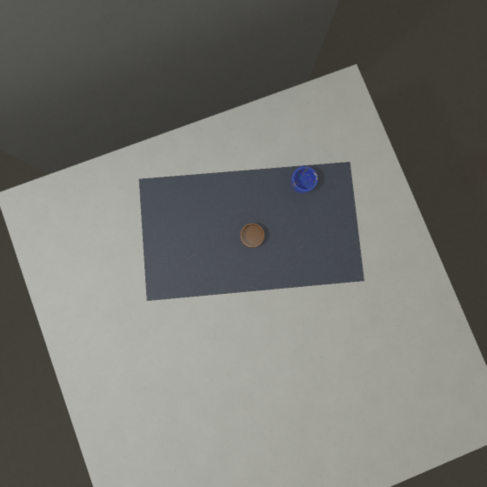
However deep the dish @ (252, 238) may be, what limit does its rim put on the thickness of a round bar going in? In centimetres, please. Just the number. 5.5
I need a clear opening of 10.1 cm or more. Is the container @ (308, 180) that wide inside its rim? no
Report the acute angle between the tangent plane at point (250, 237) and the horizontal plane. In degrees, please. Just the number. 0
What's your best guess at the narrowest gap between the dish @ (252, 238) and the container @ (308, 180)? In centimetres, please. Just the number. 13.2
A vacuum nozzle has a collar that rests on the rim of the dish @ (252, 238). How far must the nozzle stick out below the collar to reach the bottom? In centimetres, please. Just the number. 1.8
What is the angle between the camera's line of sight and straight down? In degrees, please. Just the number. 5
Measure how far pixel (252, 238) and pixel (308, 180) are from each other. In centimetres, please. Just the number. 21.1
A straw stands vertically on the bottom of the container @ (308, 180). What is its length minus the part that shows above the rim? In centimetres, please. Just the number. 3.0
